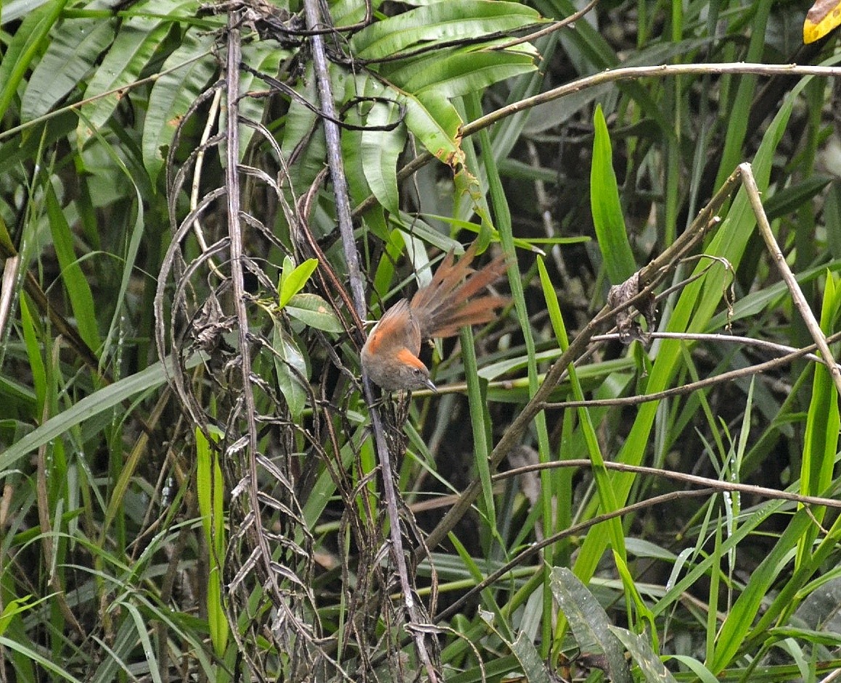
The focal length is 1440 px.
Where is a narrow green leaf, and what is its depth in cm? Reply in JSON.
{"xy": [212, 534], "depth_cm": 97.0}
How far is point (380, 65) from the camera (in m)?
1.046
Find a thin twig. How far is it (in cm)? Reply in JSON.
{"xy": [561, 536], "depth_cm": 97.2}
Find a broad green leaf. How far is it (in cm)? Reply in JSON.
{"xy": [608, 207], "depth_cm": 98.1}
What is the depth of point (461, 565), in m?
1.169
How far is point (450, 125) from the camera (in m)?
0.970
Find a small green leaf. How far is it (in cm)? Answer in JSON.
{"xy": [313, 312], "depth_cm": 88.3}
